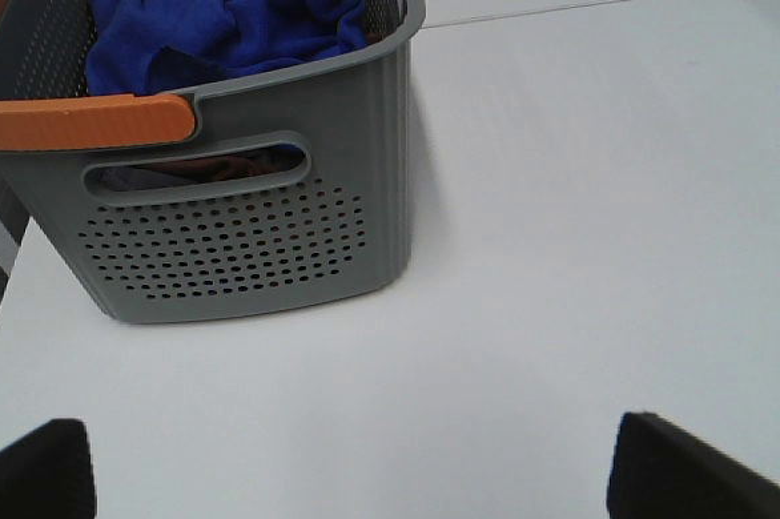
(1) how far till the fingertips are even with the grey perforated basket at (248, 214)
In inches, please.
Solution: 10.6 inches
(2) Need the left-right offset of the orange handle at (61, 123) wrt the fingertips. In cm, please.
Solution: left: 13.3 centimeters
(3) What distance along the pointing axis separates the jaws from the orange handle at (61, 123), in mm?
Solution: 219 millimeters
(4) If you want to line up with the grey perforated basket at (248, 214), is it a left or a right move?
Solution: left
